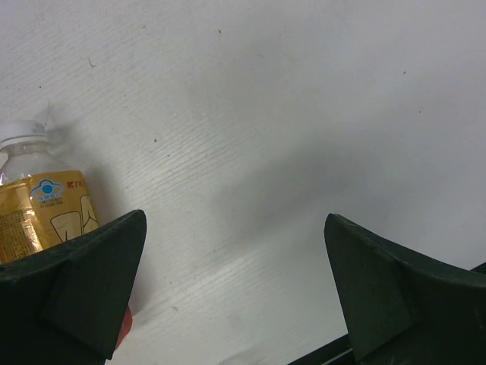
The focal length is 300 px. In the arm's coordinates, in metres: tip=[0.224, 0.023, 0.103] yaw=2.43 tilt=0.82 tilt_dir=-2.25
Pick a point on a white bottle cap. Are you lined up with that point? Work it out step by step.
White bottle cap: at (26, 131)
Going straight down, the gripper lands at: (242, 197)
Gap right in the image ≈ -0.154 m
Gap up in the image ≈ 0.051 m
Image right, in the arm's axes = (cos(yaw), sin(yaw)) = (cos(2.43), sin(2.43)) = (-0.757, 0.653)
Image up, in the arm's axes = (-sin(yaw), cos(yaw)) = (-0.653, -0.757)
Move = gap right × image right + gap up × image up = -0.154 × (-0.757, 0.653) + 0.051 × (-0.653, -0.757) = (0.083, -0.139) m
Target = tip + move = (0.224, 0.023) + (0.083, -0.139) = (0.307, -0.116) m
Length of the move = √(0.083² + (-0.139)²) = 0.162 m
Lined up (within 0.02 m)? 0.162 ≥ 0.02, so no
